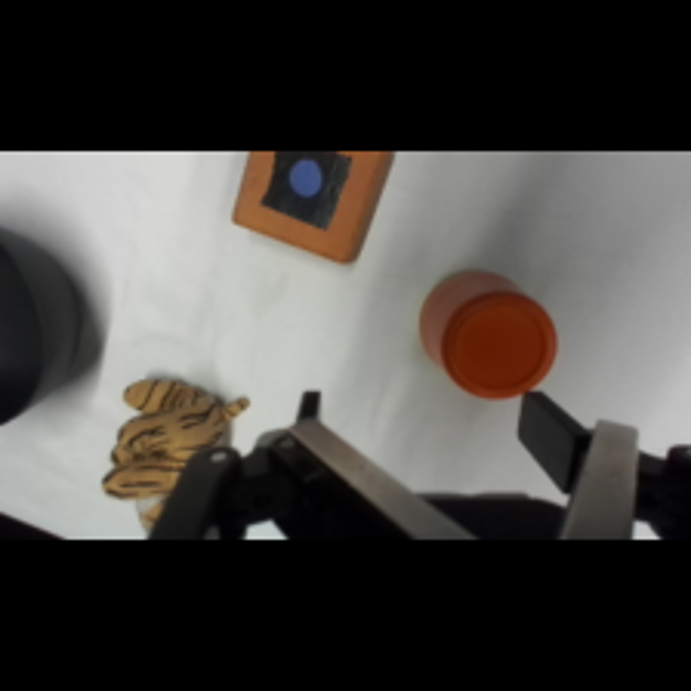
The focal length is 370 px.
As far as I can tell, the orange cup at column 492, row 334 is 0.21 meters from the camera.
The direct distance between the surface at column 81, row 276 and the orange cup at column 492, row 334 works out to 0.34 meters.
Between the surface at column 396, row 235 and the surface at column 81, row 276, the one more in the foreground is the surface at column 396, row 235.
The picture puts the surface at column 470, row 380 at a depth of 0.21 meters.
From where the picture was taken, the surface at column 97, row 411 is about 0.35 meters away.
